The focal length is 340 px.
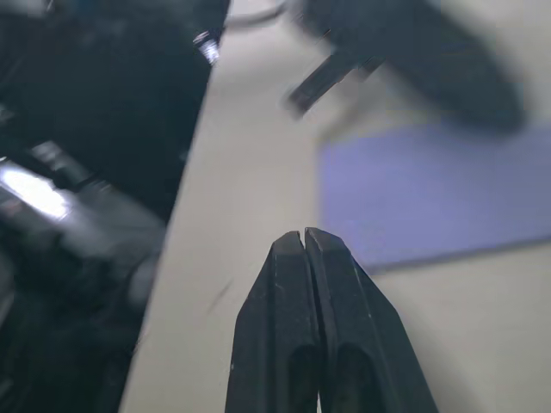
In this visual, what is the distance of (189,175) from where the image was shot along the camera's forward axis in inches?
9.60

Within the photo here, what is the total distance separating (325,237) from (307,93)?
0.116 m

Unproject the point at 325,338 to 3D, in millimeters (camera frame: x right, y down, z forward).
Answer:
(9, 25, 61)

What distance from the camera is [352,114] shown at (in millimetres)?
193

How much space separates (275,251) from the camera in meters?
0.078

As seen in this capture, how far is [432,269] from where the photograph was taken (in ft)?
0.403

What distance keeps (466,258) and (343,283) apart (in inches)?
3.07

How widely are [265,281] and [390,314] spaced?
25mm

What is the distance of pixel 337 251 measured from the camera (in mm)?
76

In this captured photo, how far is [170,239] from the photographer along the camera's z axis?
0.675ft

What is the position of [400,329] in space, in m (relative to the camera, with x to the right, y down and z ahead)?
(0.023, 0.023, 0.061)

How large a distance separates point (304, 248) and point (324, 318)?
22mm

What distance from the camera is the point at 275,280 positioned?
6.8 cm

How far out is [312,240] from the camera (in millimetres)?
82

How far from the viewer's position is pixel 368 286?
68 mm

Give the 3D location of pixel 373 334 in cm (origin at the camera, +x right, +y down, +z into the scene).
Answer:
(1.8, 2.3, 6.0)

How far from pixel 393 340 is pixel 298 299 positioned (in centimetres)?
1.8
